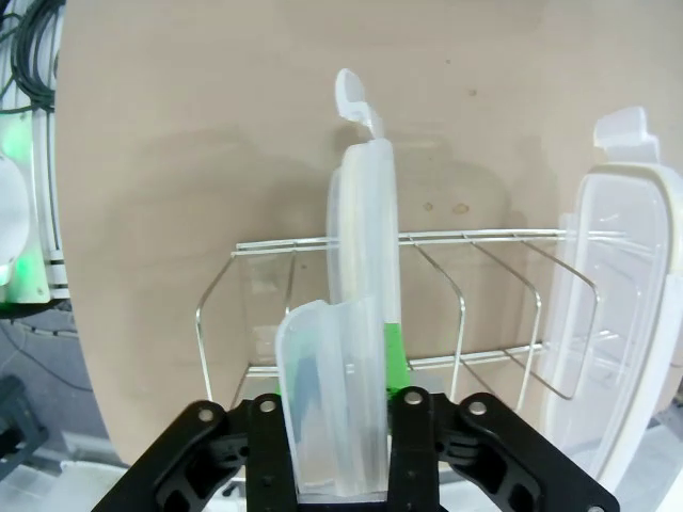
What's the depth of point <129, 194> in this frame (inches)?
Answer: 9.1
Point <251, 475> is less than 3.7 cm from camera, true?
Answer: No
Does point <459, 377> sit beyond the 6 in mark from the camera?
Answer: Yes
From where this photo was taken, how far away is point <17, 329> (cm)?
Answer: 118.7
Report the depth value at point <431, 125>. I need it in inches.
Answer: 9.2
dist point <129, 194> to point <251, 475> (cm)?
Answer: 21.6
